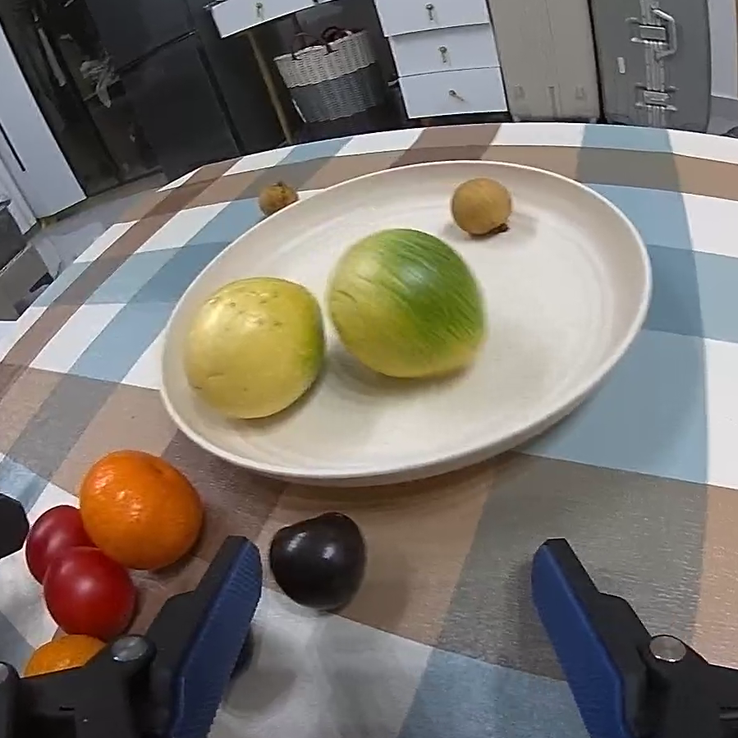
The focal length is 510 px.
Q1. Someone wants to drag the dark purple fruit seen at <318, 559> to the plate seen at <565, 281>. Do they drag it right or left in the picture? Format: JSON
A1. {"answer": "right"}

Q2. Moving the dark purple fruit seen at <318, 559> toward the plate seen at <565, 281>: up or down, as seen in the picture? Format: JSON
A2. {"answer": "up"}

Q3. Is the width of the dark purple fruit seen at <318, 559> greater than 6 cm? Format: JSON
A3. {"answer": false}

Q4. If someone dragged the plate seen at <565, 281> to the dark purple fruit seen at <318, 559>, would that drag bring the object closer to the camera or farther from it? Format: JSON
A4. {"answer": "closer"}

